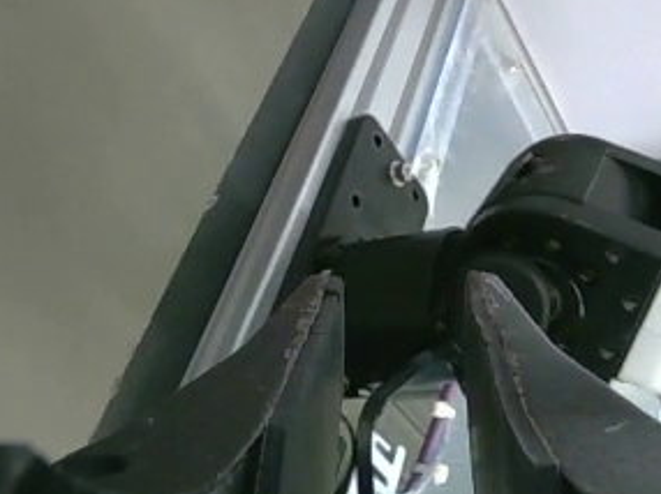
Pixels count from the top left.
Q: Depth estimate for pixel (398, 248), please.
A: 36.5 cm.
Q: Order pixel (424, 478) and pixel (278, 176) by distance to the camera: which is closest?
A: Pixel (278, 176).
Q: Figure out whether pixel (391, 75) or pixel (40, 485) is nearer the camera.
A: Pixel (40, 485).
